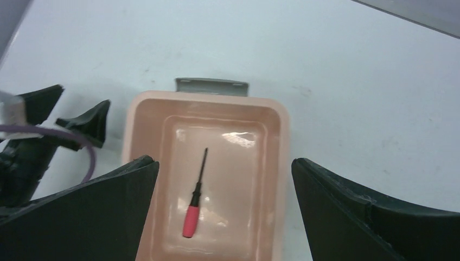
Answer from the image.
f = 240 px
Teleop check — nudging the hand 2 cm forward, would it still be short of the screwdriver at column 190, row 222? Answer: yes
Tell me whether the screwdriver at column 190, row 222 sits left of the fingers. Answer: yes
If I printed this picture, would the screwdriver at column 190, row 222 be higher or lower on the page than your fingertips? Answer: lower
